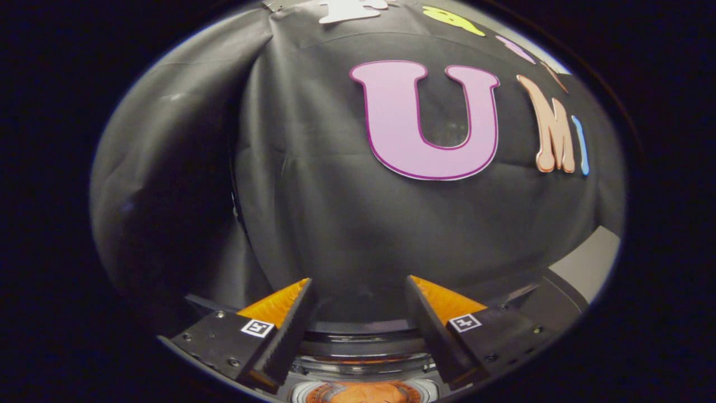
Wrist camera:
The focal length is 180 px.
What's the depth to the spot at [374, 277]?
The depth is 38.1cm.
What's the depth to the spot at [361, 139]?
The depth is 31.0cm.
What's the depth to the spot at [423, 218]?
The depth is 34.2cm.
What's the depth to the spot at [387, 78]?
The depth is 25.7cm.
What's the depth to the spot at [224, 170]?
The depth is 27.0cm.
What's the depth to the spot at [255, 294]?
The depth is 31.8cm.
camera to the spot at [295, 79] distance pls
Approximately 25.9cm.
